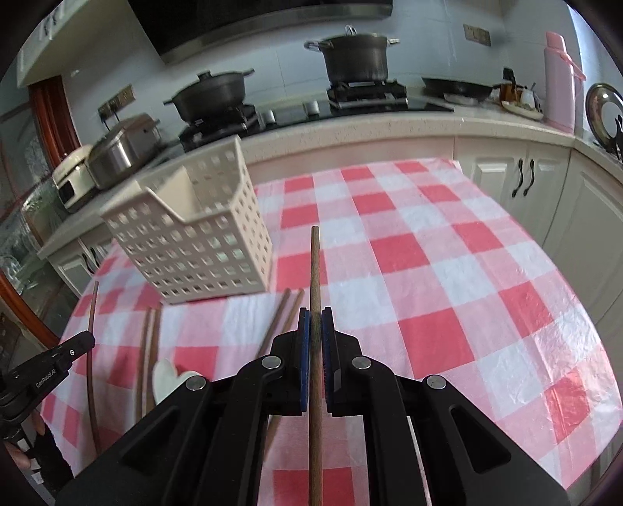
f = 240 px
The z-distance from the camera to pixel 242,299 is 25.1 cm.
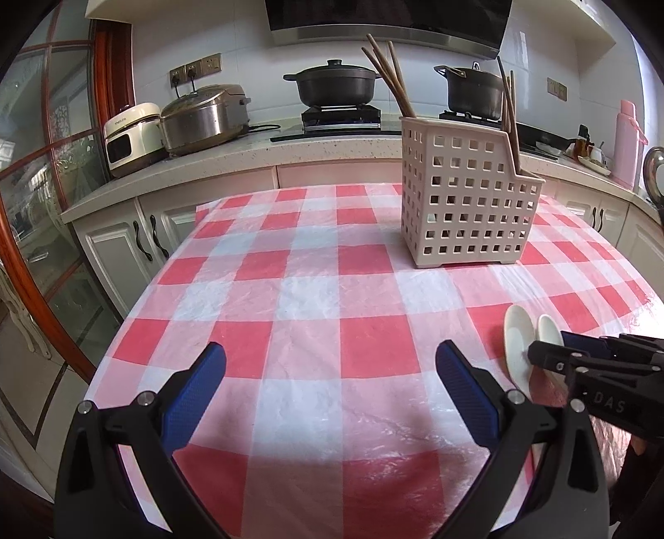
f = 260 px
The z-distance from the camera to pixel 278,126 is 83.8 cm.
